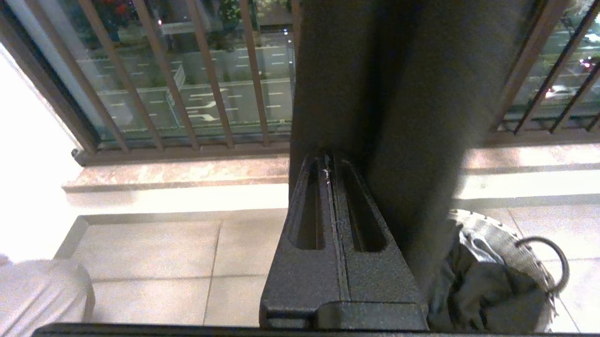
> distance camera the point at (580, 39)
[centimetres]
Maybe 83.0 cm.
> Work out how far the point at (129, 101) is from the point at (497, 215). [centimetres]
141.2 cm
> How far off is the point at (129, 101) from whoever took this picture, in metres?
Roughly 0.951 m from the viewpoint.
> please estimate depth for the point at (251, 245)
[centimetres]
Approximately 117.6 cm.
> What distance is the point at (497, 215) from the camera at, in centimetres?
The depth is 121.5 cm.
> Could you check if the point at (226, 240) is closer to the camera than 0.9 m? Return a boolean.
False
